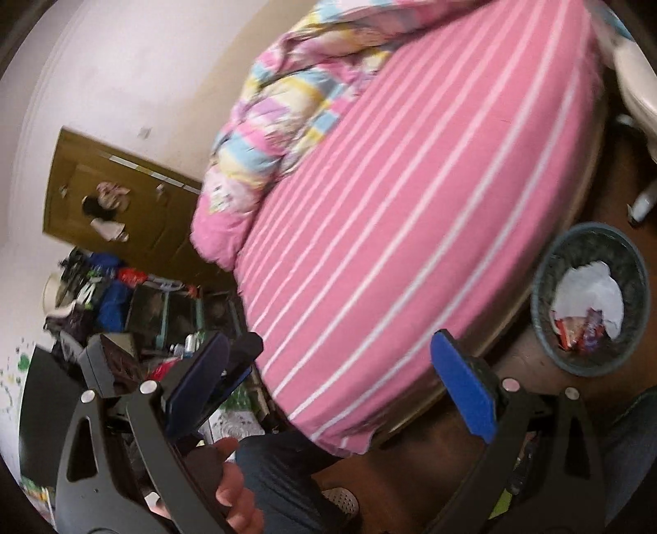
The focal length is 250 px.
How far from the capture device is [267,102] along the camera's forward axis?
69.6 centimetres

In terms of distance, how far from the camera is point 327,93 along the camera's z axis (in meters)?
0.643

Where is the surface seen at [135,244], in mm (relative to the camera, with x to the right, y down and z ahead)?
(-1593, -159, 1615)

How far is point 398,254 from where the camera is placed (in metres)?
0.392

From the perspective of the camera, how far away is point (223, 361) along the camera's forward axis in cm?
10.1

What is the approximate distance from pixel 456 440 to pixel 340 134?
99.4 cm

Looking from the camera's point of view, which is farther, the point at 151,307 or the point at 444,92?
the point at 151,307

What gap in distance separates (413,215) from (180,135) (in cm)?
180.5

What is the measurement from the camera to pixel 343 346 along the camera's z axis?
43.6 centimetres

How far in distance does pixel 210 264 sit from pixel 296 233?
5.596 ft

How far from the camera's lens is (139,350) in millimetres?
1240

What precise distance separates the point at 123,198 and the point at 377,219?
192.9 cm

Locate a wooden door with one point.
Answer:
(111, 197)

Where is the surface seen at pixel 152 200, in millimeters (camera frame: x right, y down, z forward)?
(-1332, -480, 1518)

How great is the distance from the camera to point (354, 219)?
0.497 meters

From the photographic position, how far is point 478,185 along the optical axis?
0.315 m

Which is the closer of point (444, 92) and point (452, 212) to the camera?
point (452, 212)
